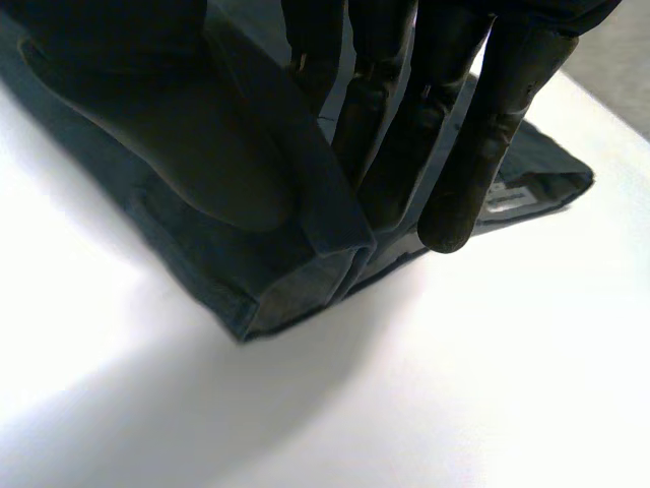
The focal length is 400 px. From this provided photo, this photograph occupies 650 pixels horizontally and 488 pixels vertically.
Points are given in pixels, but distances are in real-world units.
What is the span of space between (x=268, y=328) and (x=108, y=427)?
0.07m

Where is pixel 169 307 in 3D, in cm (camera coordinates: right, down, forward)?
(-6.1, 2.7, 16.0)

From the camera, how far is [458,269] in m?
0.24

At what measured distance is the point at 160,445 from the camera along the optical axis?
5.11 inches

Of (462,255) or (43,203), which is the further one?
(462,255)

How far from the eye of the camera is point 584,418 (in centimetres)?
20.3

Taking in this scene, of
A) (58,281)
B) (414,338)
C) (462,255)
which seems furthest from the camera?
(462,255)

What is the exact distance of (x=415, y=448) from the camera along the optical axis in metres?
0.16

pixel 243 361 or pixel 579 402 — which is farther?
pixel 579 402

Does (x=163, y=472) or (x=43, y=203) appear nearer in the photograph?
(x=163, y=472)

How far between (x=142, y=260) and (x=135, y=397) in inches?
2.26

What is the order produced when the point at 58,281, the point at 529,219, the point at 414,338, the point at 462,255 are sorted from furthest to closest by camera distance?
the point at 529,219 > the point at 462,255 > the point at 414,338 > the point at 58,281

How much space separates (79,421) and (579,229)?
14.00 inches

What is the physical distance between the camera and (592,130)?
1.670 ft

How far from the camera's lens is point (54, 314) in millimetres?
144

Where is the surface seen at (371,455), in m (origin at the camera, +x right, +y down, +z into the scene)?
(0.019, 0.082, 0.152)

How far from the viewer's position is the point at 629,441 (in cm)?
20.5

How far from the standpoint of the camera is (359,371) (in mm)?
172

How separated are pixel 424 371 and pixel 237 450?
90mm

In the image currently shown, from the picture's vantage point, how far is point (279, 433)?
5.70 inches

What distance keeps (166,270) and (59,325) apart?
0.04m

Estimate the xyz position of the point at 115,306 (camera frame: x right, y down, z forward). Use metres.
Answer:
(-0.079, 0.025, 0.153)
